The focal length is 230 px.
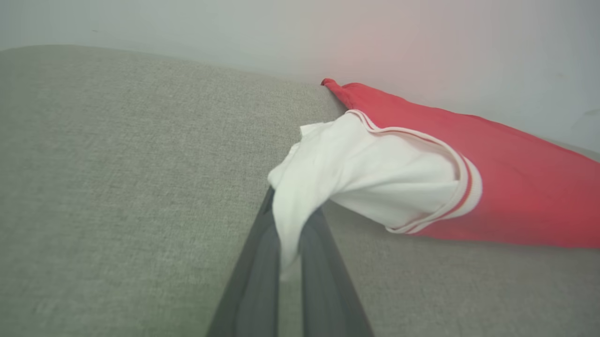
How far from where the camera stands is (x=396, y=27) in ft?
1.24

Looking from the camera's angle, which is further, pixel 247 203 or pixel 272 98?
pixel 272 98

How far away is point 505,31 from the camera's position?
14.86 inches

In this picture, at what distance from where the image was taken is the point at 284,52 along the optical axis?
1.330 ft

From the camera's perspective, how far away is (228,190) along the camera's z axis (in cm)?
15.9

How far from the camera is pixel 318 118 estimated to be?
244 mm

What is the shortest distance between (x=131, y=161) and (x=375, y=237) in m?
0.18

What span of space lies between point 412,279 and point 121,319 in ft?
0.54

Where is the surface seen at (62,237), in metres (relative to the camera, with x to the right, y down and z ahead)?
(-0.130, 0.042, 0.119)

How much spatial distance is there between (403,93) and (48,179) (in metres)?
0.52

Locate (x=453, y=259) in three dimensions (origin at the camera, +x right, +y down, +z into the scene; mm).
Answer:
(112, 71, 163)

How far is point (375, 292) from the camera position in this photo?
137 millimetres

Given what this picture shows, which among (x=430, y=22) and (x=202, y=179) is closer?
(x=202, y=179)

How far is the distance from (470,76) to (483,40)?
0.236ft

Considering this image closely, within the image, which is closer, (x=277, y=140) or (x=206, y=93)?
(x=277, y=140)

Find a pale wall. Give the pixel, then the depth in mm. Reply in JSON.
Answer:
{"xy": [187, 27], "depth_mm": 372}

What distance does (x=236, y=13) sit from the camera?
0.36 meters

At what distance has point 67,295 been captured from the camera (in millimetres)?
103
